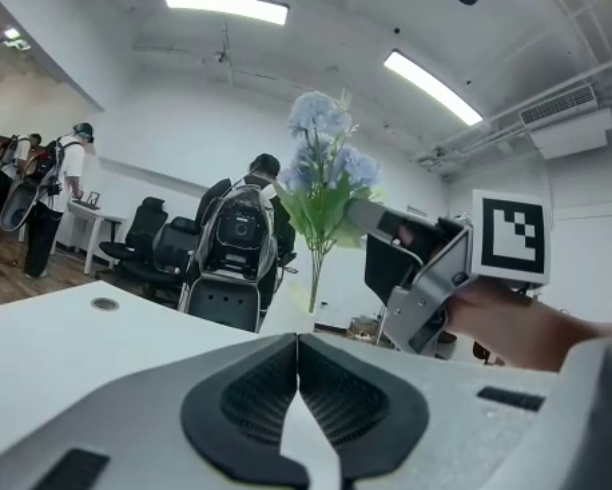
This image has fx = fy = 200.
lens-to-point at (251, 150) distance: 247 centimetres.
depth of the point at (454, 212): 298 centimetres.
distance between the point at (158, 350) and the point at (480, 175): 404 centimetres.
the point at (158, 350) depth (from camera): 30 centimetres.
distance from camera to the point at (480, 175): 258 centimetres.
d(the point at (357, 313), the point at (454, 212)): 234 centimetres.
